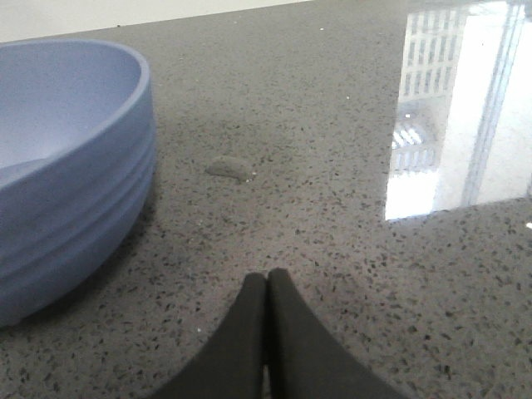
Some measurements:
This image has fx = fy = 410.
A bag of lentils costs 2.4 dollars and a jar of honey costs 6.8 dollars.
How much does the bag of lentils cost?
2.4 dollars
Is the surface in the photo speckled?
Yes, the surface has a speckled, stone-like pattern.
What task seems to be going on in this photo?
Unclear; possibly reaching toward the countertop
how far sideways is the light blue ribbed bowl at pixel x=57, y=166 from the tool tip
0.055 metres left
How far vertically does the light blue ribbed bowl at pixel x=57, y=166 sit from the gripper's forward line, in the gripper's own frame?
0.040 metres up
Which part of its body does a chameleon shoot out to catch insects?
A chameleon shoots out its long, sticky tongue to catch insects.
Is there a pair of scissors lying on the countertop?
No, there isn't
